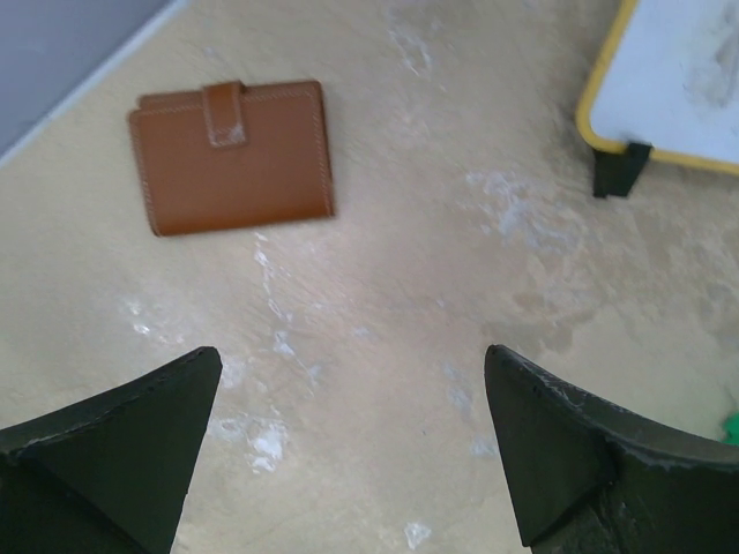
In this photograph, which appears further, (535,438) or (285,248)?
(285,248)

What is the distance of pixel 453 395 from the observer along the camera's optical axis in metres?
0.280

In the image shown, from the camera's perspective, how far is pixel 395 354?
27.7cm

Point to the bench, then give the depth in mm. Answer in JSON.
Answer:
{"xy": [393, 300], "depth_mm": 276}

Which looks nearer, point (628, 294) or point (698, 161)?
point (698, 161)

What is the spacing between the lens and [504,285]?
278 millimetres

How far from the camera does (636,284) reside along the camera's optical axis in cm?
28.1

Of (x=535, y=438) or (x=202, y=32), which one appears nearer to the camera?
(x=535, y=438)

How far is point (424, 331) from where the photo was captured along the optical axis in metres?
0.277

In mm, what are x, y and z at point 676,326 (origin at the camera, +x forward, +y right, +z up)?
(283, 191, -29)

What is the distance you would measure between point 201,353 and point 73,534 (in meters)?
0.063

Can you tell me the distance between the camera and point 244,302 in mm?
273

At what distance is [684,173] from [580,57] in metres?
0.098

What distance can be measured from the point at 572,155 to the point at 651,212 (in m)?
0.063

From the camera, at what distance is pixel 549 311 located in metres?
0.279

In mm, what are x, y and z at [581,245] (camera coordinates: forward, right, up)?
(278, 128, 22)

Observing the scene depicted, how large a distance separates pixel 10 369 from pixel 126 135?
0.159m

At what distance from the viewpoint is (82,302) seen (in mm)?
270

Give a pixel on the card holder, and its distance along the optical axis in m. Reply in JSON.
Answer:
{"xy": [231, 156], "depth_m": 0.245}

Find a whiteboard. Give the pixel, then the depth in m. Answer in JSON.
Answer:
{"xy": [693, 69], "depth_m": 0.222}
